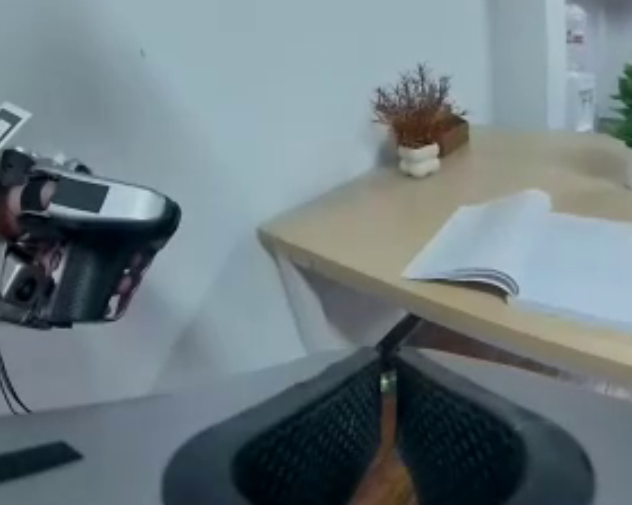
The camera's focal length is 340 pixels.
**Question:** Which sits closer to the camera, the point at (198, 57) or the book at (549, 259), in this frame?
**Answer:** Closer: the book at (549, 259)

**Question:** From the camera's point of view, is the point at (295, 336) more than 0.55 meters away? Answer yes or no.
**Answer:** Yes.

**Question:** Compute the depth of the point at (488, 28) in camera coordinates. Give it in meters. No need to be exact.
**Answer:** That's 1.23 meters.

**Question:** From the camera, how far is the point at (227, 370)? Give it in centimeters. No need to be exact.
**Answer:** Roughly 83 centimeters.

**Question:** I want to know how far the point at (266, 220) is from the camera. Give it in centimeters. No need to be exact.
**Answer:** Somewhere near 79 centimeters.

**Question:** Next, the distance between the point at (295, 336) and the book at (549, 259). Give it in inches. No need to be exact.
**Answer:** They're about 27 inches apart.

